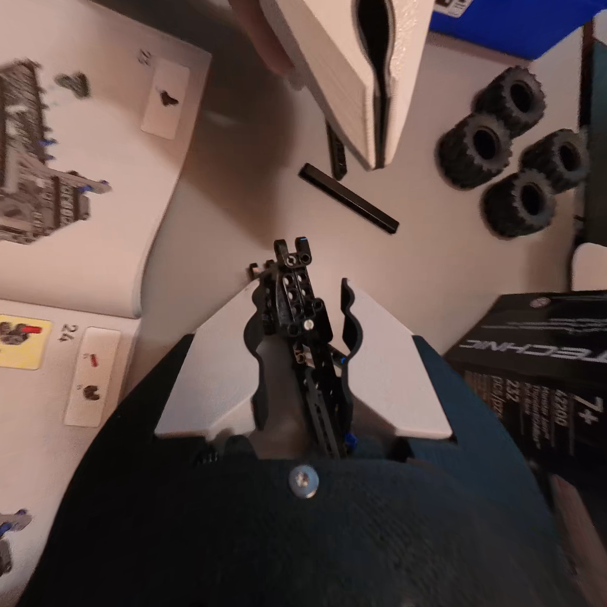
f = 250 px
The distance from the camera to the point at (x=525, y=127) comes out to 22.7 centimeters.
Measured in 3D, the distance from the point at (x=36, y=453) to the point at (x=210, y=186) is 18.0 centimeters.
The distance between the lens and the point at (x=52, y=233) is 12.7 centimeters.
